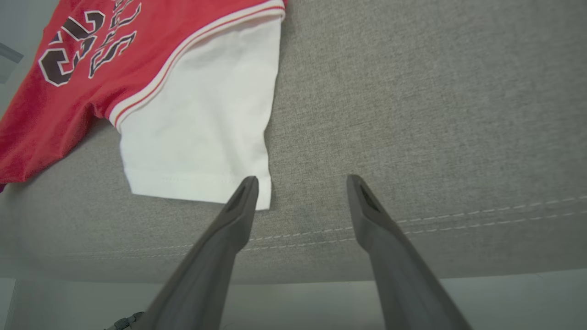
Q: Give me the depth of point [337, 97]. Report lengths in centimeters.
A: 12.4
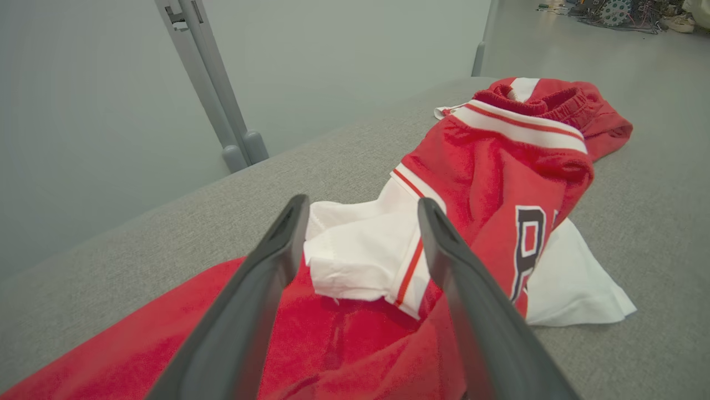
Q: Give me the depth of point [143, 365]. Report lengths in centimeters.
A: 13.6
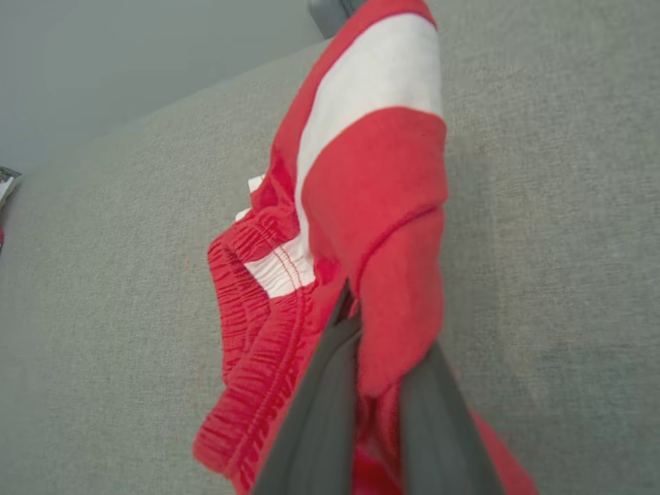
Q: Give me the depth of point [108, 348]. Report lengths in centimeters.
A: 25.2
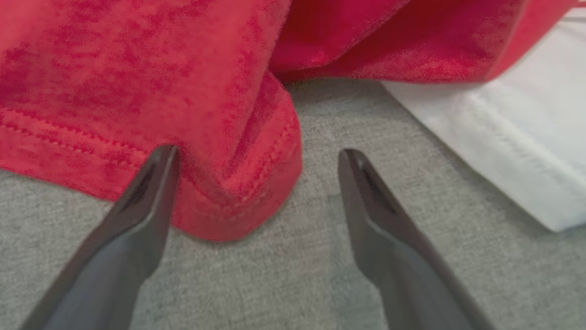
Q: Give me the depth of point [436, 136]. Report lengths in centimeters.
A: 12.8
